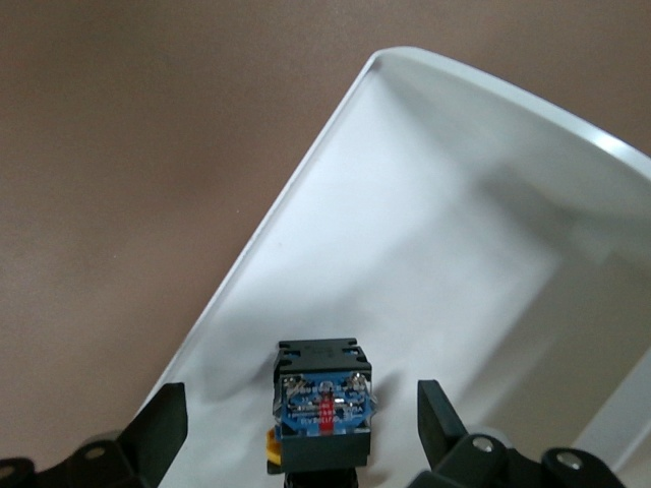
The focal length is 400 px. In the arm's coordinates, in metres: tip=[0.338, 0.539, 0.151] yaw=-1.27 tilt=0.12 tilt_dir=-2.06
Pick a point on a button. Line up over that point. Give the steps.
Button: pixel (323, 408)
Where the gripper would land: (302, 388)
Gap right in the picture ≈ 0.008 m
Gap up in the picture ≈ 0.005 m, after correcting for the viewing angle (in raw pixels, the point is below the landing spot)
Picture right, in the arm's axes = (cos(yaw), sin(yaw)) = (cos(-1.27), sin(-1.27)) = (0.296, -0.955)
Picture up, in the arm's axes = (-sin(yaw), cos(yaw)) = (0.955, 0.296)
Move = gap right × picture right + gap up × picture up = 0.008 × (0.296, -0.955) + 0.005 × (0.955, 0.296) = (0.007, -0.006) m
Goal = tip + move = (0.338, 0.539) + (0.007, -0.006) = (0.345, 0.533) m
Length of the move = √(0.007² + (-0.006)²) = 0.009 m
Lined up before the move (within 0.02 m)? 0.009 < 0.02, so yes
